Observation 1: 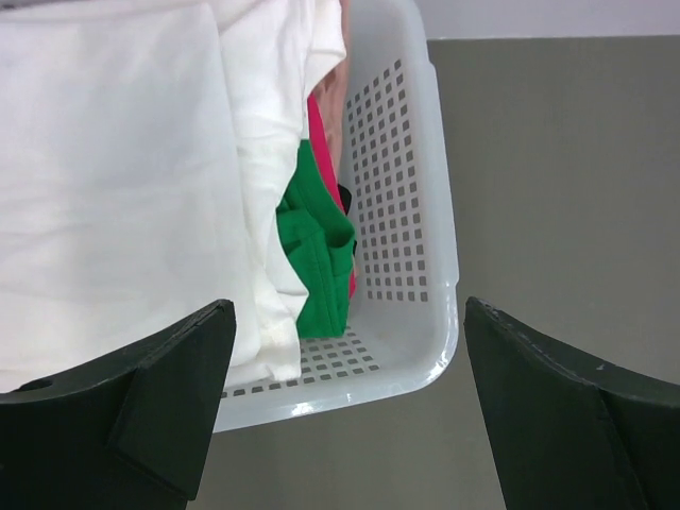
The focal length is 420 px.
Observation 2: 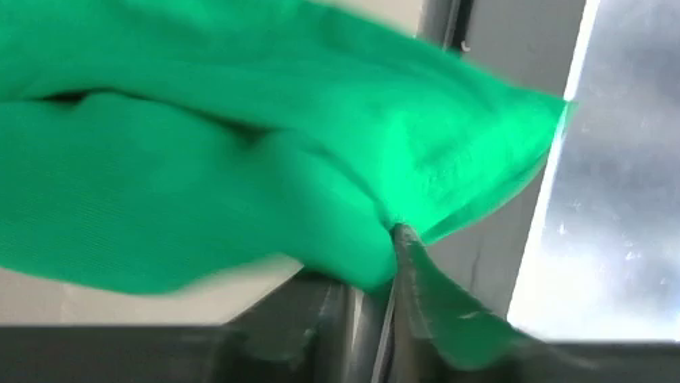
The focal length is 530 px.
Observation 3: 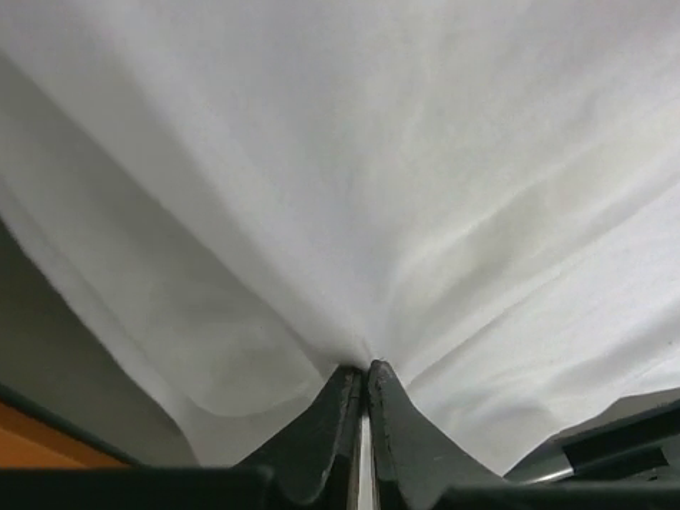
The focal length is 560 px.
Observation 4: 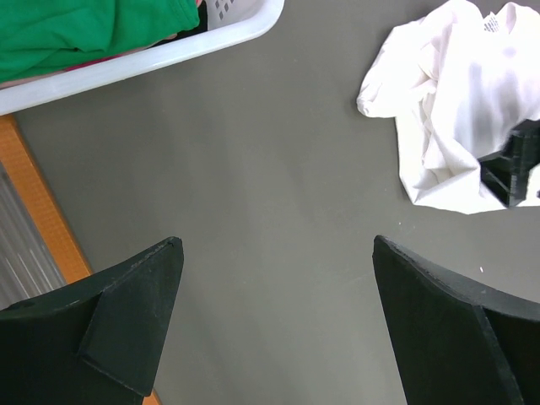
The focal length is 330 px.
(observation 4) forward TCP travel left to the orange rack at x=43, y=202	4.0 inches
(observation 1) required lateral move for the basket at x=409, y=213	right
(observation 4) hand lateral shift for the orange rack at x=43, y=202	left: 8.1 inches
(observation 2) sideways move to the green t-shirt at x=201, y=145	left: 2.5 inches
